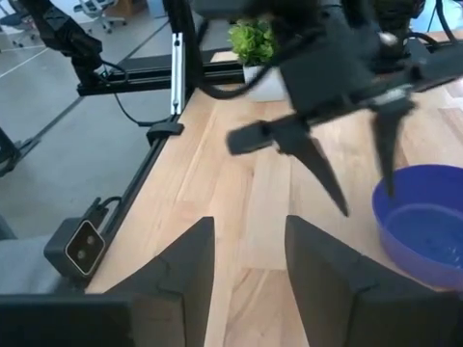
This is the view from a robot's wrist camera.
Aligning the TCP with the blue bowl at x=455, y=220 requires a shift to the right.
Ignoring sideways offset, the blue bowl at x=455, y=220 is ahead of the fingertips along the approach axis by 16.7 centimeters.
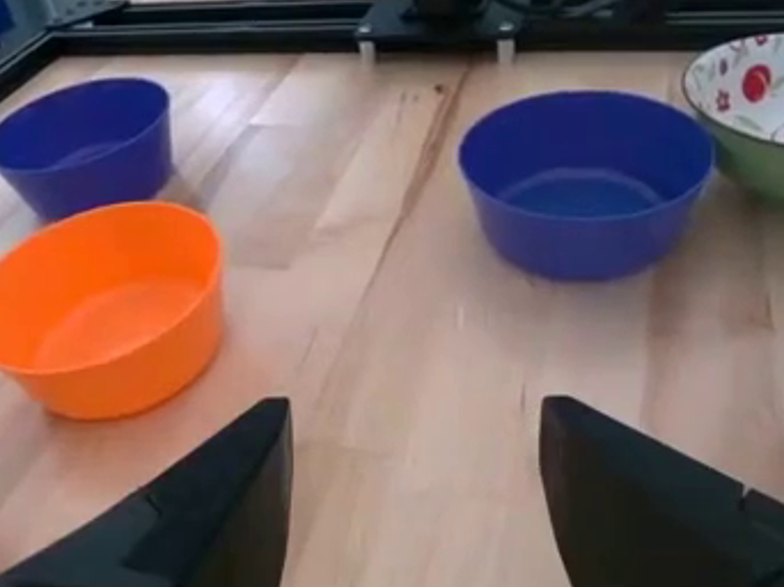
Aligning the TCP with the solid blue mini bowl at x=585, y=161 requires a shift to the right.
Ignoring sideways offset, the solid blue mini bowl at x=585, y=161 is ahead of the fingertips along the approach axis by 33.1 centimeters.
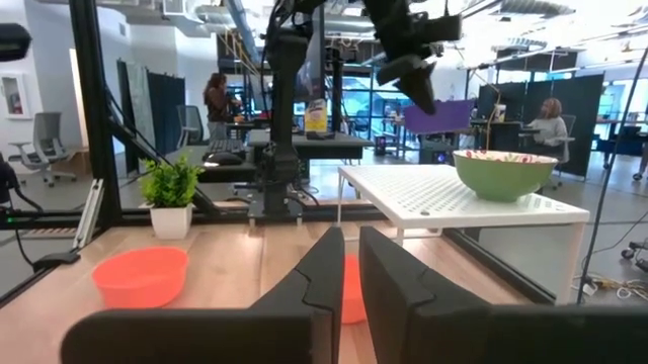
Aligning the TCP with the bowl at x=504, y=175 requires a shift to the right.
Ignoring sideways offset, the bowl at x=504, y=175 is ahead of the fingertips along the approach axis by 25.4 centimeters.
